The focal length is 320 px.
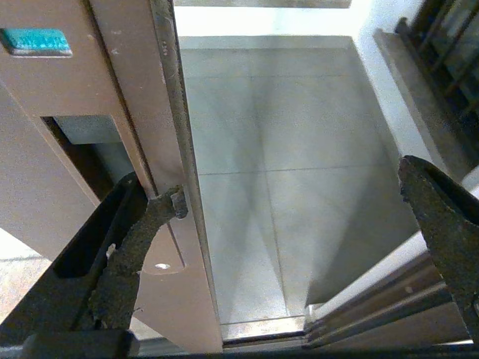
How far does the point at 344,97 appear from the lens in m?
1.603

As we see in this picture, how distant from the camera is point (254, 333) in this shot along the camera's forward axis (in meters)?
1.101

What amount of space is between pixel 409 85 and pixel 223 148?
851 mm

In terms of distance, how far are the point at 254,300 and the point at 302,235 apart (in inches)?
12.26

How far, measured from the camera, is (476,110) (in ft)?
3.764

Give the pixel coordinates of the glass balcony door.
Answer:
(10, 124)

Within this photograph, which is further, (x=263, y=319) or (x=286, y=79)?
(x=286, y=79)

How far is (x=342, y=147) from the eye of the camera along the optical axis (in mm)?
1465

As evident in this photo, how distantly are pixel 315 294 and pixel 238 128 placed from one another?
79.3 cm

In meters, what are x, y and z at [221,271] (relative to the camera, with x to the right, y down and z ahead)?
(-0.067, 0.339, 1.190)

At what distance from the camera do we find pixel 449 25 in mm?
1264

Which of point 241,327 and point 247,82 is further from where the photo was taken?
point 247,82

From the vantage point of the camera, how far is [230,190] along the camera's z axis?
53.04 inches

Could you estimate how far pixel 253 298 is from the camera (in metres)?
1.151

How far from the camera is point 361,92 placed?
1.620m

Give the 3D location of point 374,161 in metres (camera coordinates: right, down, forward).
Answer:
(0.618, -0.084, 1.436)

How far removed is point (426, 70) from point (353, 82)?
1.252ft

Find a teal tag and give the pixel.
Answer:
[35,40]
